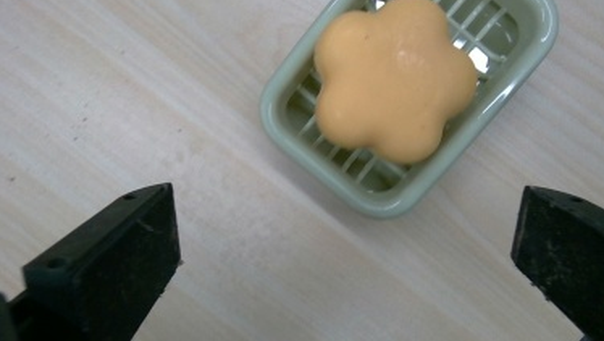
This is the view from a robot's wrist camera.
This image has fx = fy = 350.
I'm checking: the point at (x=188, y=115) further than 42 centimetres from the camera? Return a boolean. false
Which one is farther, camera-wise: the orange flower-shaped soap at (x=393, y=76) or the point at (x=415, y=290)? the point at (x=415, y=290)
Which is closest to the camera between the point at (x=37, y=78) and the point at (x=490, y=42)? the point at (x=490, y=42)
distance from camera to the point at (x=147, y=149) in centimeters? about 19.8 centimetres
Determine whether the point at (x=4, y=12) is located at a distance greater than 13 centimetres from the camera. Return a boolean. true
